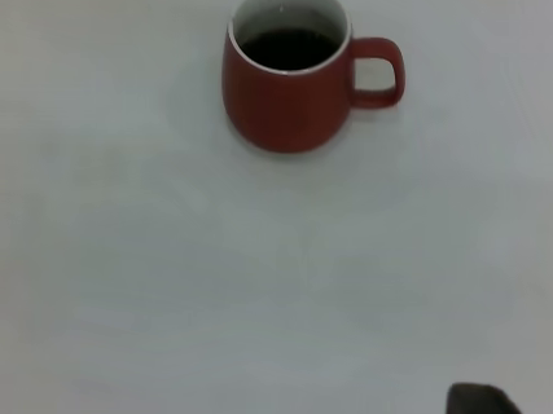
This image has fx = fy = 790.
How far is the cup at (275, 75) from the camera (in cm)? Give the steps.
Physical size ≈ 10.1 cm
Endpoints: (224, 104), (351, 33)
Apparent size = √((351 − 224)² + (104 − 33)²) = 145 px
Depth = focal length × physical size / apparent size = 790 × 10.1 / 145 = 55.0 cm
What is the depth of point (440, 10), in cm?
64.5
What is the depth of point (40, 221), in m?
0.549
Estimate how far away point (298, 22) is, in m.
0.554
